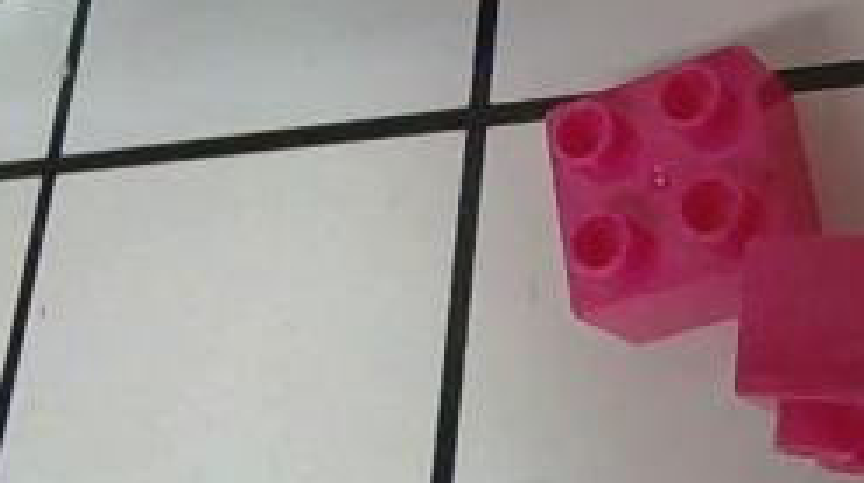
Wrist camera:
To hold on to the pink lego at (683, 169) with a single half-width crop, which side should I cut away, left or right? left
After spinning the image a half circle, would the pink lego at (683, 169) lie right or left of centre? left
